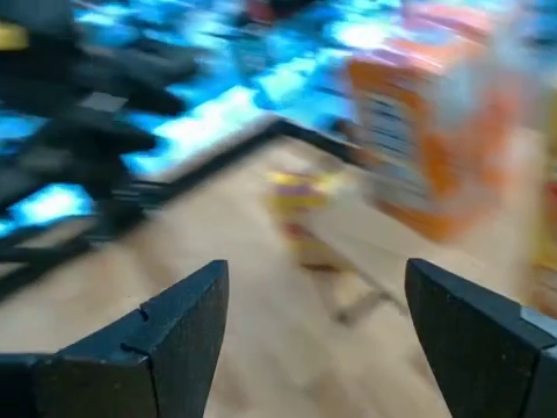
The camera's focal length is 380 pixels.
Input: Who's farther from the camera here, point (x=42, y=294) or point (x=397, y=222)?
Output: point (x=42, y=294)
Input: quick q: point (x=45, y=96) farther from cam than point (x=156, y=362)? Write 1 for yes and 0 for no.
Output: 1
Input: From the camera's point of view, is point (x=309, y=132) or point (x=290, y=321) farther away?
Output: point (x=309, y=132)
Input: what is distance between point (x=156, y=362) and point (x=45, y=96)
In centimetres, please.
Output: 33.4 centimetres
